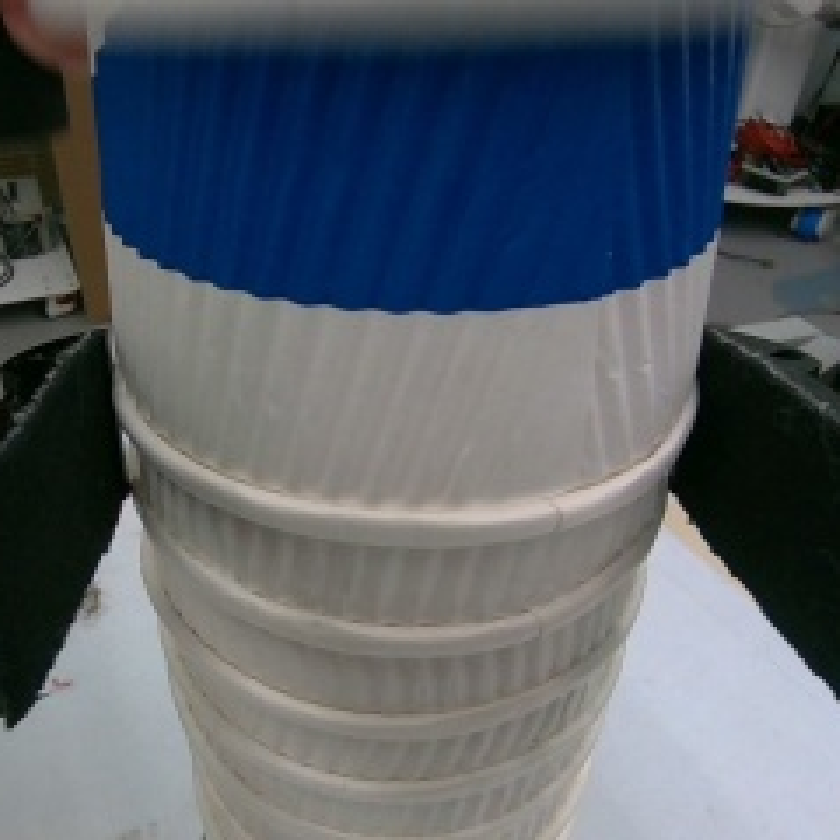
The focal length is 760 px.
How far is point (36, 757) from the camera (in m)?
0.35
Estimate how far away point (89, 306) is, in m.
2.02
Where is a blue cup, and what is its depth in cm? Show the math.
Location: (411, 173)
Opposite edges: (419, 45), (442, 503)
Apparent size = √((442 - 419)² + (503 - 45)²) = 459 px
Physical size ≈ 4.0 cm
Depth = focal length · physical size / apparent size = 760 · 4.0 / 459 = 6.6 cm
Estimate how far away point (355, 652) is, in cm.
8.3
